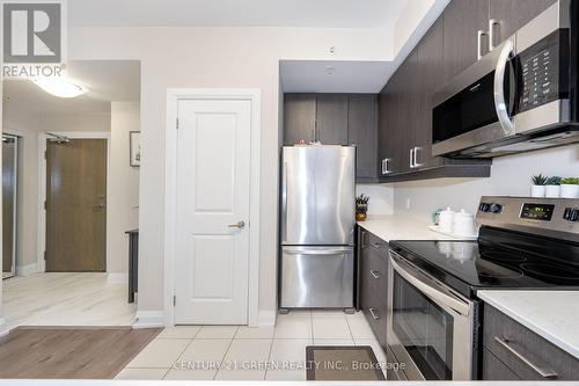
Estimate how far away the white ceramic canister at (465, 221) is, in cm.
195.3
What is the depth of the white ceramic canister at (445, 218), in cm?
209.4
